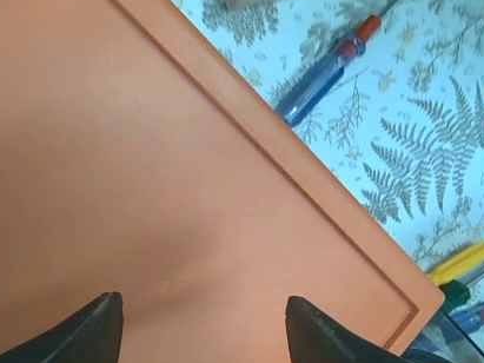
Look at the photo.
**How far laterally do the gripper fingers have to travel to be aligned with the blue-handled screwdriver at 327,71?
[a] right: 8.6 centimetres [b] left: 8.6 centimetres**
a

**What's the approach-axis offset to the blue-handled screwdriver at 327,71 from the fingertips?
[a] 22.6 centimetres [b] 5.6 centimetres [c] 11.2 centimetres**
a

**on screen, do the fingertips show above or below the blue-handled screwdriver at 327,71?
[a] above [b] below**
b

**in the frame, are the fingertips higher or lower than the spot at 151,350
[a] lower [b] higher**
b

